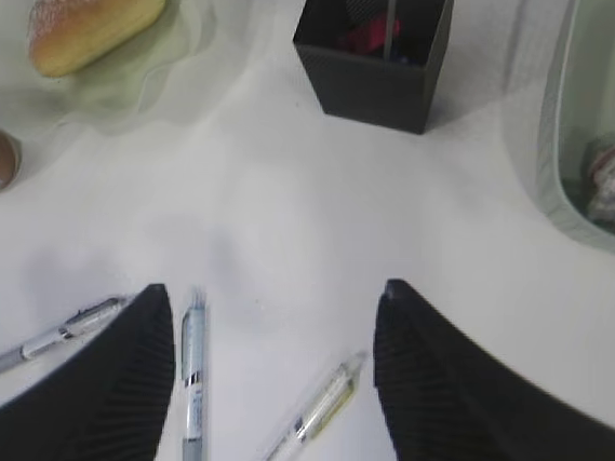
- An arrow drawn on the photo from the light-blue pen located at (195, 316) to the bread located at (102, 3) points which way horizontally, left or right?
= left
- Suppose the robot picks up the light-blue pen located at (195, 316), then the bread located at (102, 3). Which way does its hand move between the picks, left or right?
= left
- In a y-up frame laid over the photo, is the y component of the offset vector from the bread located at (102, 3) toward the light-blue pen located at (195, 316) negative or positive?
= negative
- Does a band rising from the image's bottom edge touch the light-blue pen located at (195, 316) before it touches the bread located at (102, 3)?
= yes
